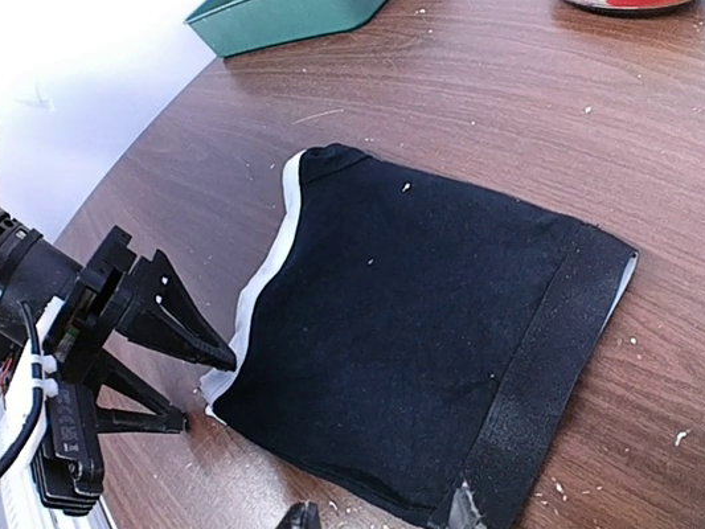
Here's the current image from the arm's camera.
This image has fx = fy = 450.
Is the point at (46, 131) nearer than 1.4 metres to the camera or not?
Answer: yes
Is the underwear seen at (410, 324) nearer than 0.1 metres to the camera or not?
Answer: no
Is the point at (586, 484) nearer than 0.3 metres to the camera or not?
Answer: yes
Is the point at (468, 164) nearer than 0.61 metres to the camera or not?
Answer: yes
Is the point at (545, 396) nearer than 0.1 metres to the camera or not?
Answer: no
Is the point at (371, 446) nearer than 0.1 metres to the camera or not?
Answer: no
